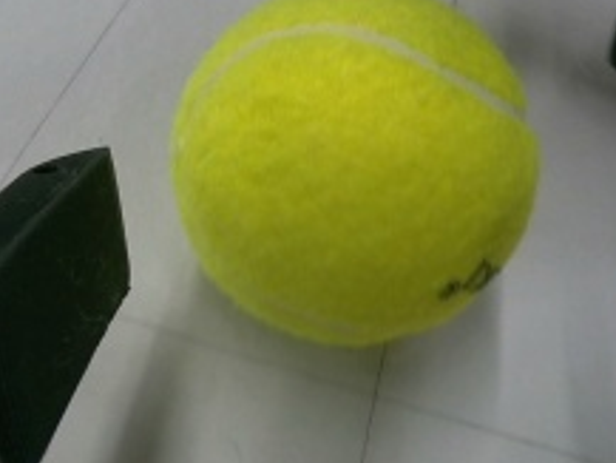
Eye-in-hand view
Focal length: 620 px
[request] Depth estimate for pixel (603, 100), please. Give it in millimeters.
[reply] approx. 197 mm
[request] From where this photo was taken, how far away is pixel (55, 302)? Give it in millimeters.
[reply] approx. 71 mm
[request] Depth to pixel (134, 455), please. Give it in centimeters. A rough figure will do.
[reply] approx. 12 cm
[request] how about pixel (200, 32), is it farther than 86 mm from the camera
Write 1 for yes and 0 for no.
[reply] 1
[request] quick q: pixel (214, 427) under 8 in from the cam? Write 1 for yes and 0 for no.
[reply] 1
